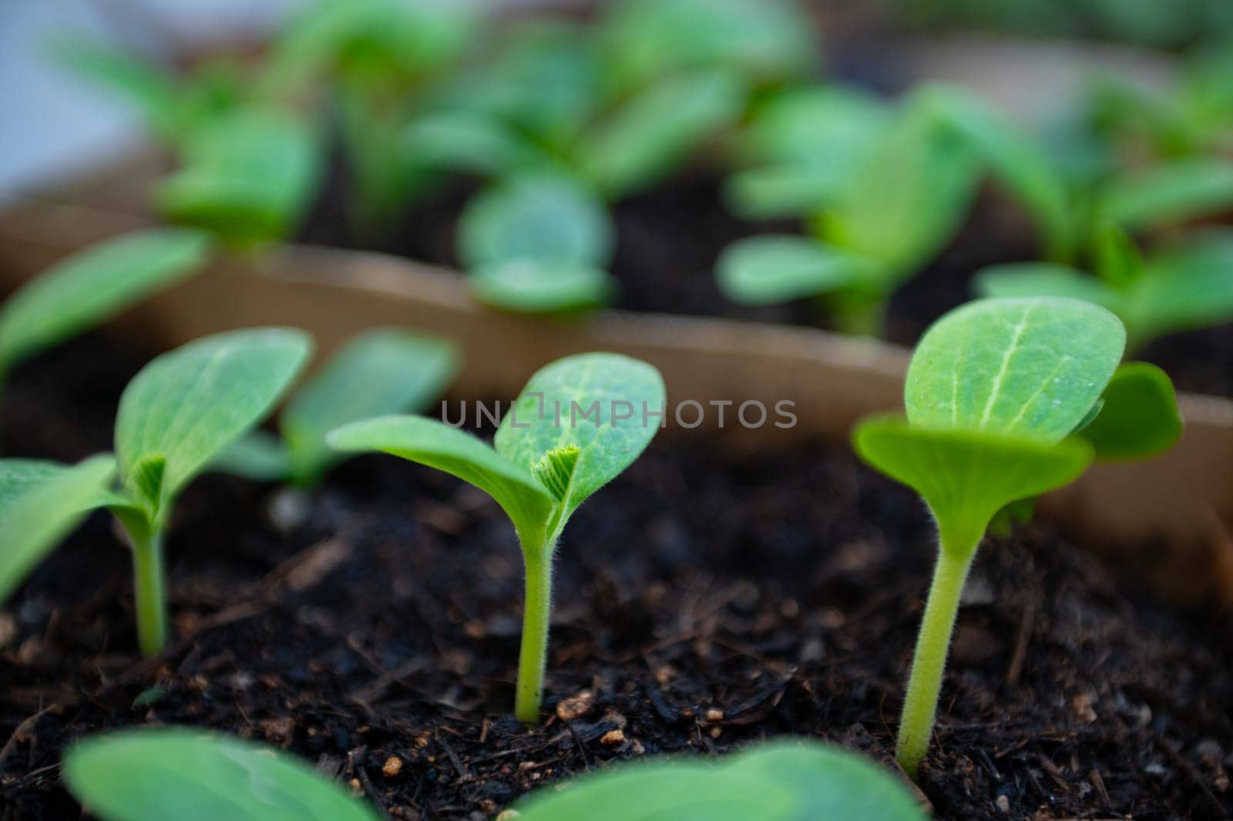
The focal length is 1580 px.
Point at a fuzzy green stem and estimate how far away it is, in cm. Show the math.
Position in the image: (932, 656)
Edges: (905, 769), (955, 550)
Size in pixels = √((955 - 905)² + (769 - 550)²) = 225 px
Real size ≈ 3.4 cm
Depth = focal length · real size / size in pixels = 1580 · 3.4 / 225 = 23.9 cm
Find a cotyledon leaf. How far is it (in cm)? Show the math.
Position in the image: (1012, 366)
Edges: (904, 391), (1123, 344)
Size in pixels = √((1123 - 904)² + (391 - 344)²) = 224 px
Real size ≈ 3.3 cm
Depth = focal length · real size / size in pixels = 1580 · 3.3 / 224 = 23.3 cm
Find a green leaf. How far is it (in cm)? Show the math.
Position in the image: (200, 779)
Edges: (65, 765), (375, 814)
Size in pixels = √((375 - 65)² + (814 - 765)²) = 314 px
Real size ≈ 3.9 cm
Depth = focal length · real size / size in pixels = 1580 · 3.9 / 314 = 19.6 cm
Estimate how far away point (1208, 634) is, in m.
0.308
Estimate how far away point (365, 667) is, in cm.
28.4
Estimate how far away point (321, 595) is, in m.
0.307
